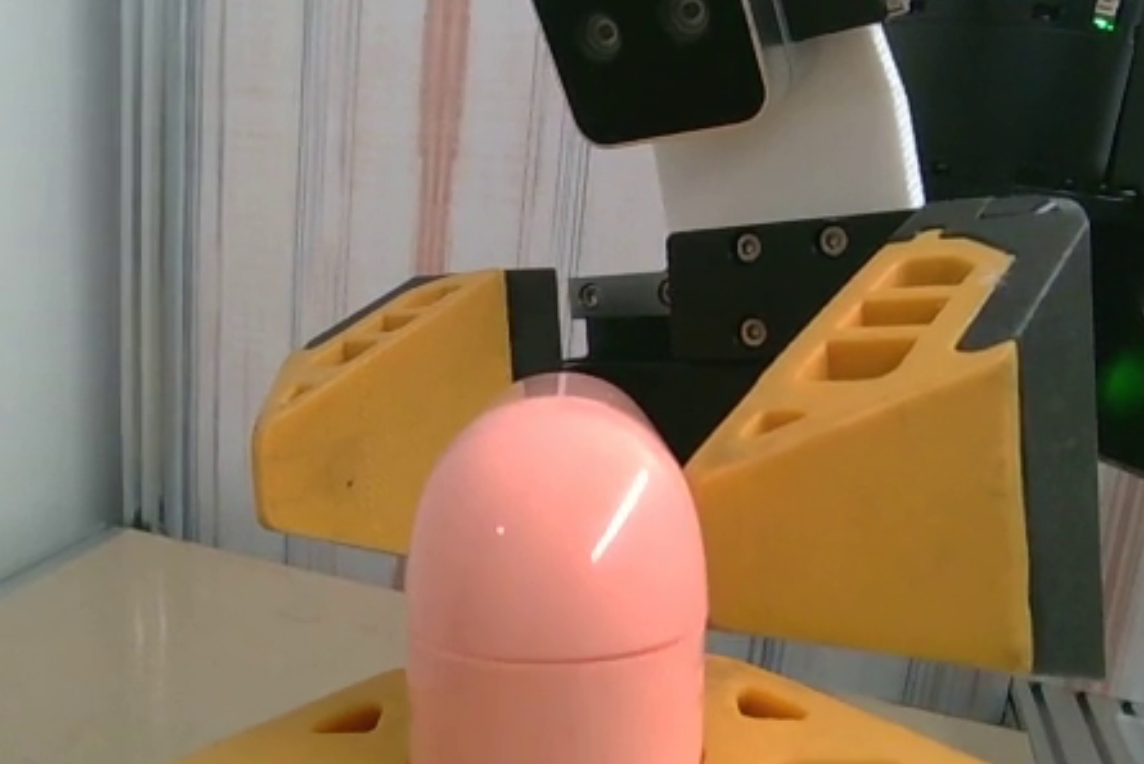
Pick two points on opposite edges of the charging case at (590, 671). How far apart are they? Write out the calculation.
Actual size ≈ 2.0 cm
Opposite edges: (407, 671), (703, 671)
Size in pixels = 703 - 407 = 296 px
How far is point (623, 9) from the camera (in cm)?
17.6
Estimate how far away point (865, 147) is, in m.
0.172
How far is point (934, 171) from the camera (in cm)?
22.7
